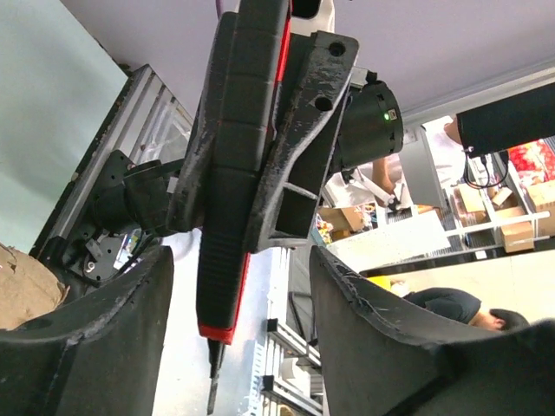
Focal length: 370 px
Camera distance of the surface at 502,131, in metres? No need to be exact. About 0.82 metres from the camera.
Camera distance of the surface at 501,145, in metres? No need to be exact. About 0.83 metres from the camera.
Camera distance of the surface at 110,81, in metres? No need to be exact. About 0.58 metres from the camera.
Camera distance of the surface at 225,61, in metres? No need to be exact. About 0.17 metres from the camera.
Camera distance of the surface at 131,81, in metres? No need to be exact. About 0.64 metres from the camera.
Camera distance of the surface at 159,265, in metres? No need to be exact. About 0.12 metres from the camera.
